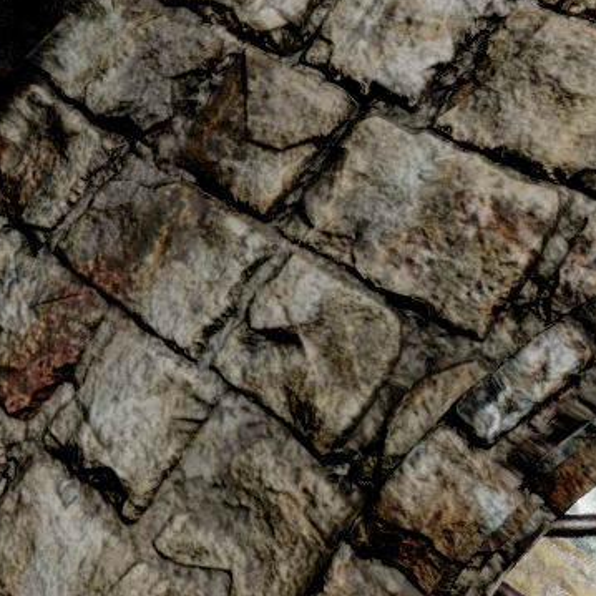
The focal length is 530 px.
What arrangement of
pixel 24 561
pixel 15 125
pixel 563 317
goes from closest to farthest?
pixel 563 317 → pixel 24 561 → pixel 15 125

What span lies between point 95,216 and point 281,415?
77cm

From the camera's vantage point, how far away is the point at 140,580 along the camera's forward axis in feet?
3.97

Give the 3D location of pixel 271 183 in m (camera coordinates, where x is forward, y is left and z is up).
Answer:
(1.40, 0.08, 0.30)

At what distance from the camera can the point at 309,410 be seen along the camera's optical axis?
1.25 meters

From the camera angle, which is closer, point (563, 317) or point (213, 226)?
point (563, 317)

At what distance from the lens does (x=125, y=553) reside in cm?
123

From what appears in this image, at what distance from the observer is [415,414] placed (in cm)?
121

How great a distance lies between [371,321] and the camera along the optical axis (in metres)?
1.28

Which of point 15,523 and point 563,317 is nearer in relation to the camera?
point 563,317

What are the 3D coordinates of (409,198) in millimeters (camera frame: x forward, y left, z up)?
(1335, -260, 240)

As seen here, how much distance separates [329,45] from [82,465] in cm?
129

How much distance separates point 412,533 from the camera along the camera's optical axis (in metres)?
1.12

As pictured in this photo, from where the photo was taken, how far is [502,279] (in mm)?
1257

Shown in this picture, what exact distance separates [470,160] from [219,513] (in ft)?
3.38

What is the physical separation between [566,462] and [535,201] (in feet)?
1.92

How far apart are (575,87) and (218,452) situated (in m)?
1.21

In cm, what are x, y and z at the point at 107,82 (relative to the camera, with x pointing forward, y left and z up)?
(157, 59, 65)

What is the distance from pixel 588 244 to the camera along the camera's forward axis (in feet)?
4.09

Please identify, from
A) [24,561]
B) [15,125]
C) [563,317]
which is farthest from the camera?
[15,125]

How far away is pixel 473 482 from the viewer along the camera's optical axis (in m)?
1.14

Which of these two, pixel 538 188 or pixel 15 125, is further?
pixel 15 125

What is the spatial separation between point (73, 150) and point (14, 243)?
12.9 inches
